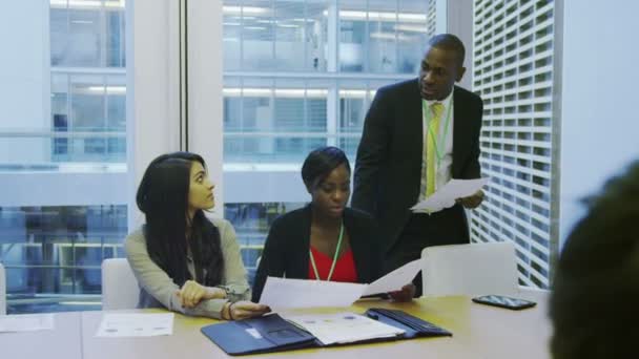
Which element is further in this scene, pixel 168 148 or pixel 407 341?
pixel 168 148

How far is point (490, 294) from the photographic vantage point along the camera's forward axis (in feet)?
9.58

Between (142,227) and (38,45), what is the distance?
1.38 metres

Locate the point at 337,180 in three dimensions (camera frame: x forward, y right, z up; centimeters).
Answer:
(289, 7, 0)

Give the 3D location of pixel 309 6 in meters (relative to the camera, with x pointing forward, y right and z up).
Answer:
(3.96, -0.05, 0.93)

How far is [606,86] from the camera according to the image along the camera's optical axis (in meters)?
3.12

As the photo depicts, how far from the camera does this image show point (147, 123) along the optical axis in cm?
365

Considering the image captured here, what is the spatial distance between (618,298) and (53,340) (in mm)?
1954

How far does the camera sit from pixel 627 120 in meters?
2.90

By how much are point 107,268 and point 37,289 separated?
1.19 metres

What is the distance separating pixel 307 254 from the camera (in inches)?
113

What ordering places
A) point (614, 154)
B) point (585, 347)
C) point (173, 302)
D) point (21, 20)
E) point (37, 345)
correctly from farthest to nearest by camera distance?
point (21, 20)
point (614, 154)
point (173, 302)
point (37, 345)
point (585, 347)

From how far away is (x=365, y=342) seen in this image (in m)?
2.05

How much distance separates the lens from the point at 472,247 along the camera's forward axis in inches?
119

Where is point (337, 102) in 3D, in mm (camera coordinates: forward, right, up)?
(4059, 102, 427)

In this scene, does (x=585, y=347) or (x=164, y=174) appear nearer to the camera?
(x=585, y=347)

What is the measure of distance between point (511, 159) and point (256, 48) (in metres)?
1.55

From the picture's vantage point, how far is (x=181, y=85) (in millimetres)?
3686

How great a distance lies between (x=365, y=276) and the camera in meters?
2.90

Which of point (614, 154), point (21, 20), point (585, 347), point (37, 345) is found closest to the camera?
point (585, 347)

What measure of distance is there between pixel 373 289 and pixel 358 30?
2044 millimetres

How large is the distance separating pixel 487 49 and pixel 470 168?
51.1 inches
